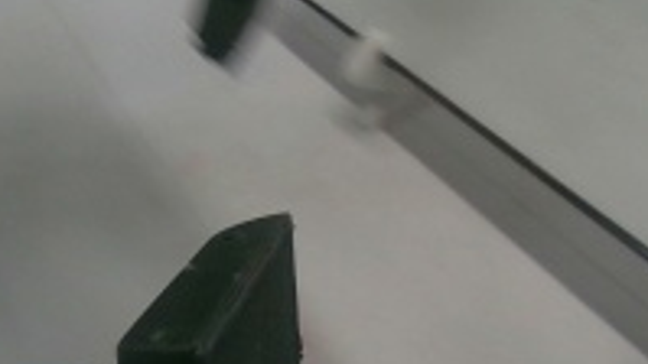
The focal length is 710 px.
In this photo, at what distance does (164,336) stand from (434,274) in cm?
16.5

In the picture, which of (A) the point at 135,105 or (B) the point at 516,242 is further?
(A) the point at 135,105

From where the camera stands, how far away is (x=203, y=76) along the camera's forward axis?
1.155 feet

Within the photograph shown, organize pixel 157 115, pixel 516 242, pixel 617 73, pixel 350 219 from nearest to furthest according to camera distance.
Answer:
pixel 617 73 → pixel 516 242 → pixel 350 219 → pixel 157 115

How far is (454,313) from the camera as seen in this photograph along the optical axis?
8.48 inches

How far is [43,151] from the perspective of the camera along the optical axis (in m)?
0.339

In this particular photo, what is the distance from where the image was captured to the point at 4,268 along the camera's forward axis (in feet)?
0.947

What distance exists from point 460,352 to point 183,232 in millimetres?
121

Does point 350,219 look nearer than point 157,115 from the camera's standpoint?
Yes

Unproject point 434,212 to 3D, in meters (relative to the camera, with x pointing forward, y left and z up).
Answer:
(0.249, -0.040, -0.011)

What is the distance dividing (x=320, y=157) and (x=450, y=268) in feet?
0.267

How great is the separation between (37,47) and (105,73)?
0.057 metres

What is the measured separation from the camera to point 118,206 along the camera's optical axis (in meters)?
0.298

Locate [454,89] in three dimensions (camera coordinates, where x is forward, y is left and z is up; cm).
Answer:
(23.9, -4.5, 3.1)

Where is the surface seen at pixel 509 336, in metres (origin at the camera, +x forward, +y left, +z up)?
(0.204, -0.055, -0.046)

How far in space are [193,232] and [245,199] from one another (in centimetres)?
2.3

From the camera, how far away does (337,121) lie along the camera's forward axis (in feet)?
0.984

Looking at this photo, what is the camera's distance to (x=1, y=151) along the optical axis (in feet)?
1.138

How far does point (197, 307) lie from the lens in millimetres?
78

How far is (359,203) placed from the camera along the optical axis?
26.3cm

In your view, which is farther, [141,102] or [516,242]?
[141,102]

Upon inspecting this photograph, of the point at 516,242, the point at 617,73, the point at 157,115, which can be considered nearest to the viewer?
the point at 617,73

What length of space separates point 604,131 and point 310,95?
15.4cm
